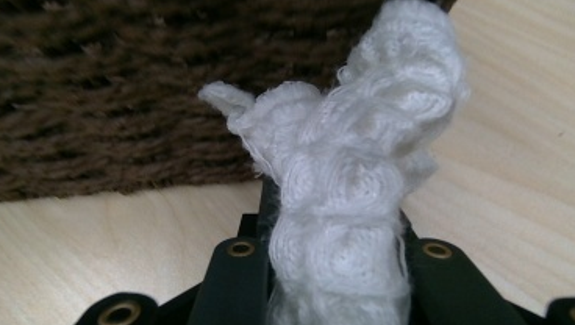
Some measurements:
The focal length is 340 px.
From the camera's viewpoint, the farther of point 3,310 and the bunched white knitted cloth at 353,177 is point 3,310.
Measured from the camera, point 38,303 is 0.11m away.
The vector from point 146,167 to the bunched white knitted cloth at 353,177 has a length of 0.08m.
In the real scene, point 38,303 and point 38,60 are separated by 0.09m, point to point.
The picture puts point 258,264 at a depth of 0.07m.
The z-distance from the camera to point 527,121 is 0.15m.
